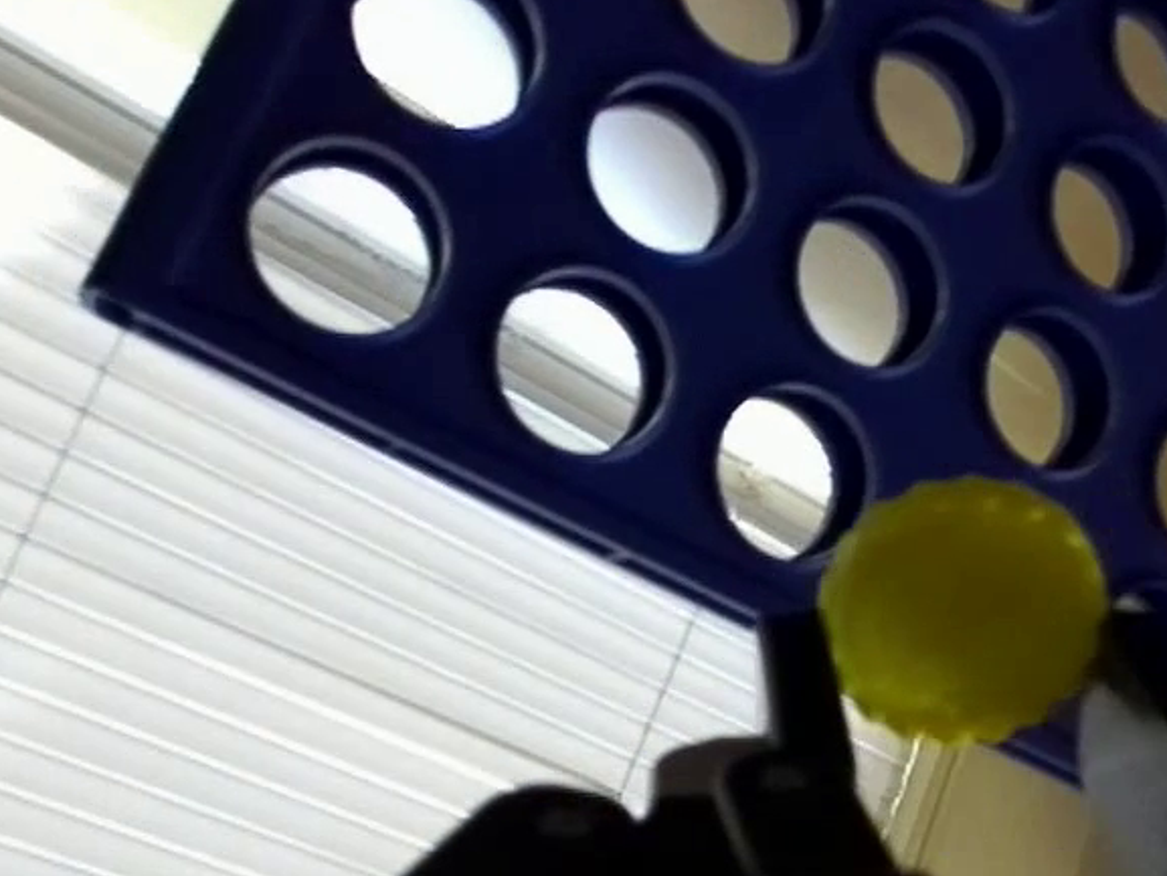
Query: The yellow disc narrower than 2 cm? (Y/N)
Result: N
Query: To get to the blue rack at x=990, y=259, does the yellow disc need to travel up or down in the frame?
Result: up
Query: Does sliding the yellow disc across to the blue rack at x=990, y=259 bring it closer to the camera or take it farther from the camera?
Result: farther
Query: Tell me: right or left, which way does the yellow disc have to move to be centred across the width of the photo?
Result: left
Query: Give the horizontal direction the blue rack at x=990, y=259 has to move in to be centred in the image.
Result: left
